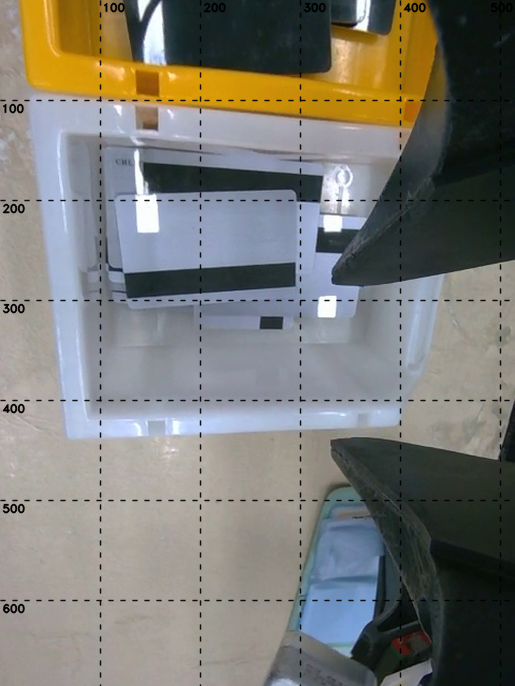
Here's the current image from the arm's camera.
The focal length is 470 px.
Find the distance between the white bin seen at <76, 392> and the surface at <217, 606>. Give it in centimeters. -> 23.9 cm
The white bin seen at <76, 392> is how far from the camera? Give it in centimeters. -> 17.4 cm
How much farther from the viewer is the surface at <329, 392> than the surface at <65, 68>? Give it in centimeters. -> 7.3 cm
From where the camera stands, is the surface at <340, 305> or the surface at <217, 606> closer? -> The surface at <340, 305>
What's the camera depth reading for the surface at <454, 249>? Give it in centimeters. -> 9.6 cm
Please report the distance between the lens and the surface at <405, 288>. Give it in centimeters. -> 23.1 cm
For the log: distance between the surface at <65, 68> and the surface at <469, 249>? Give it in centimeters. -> 12.4 cm
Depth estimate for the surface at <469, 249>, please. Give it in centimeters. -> 9.6 cm
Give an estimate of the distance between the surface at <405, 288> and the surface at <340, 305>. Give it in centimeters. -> 4.0 cm
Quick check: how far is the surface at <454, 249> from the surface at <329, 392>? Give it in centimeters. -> 12.2 cm
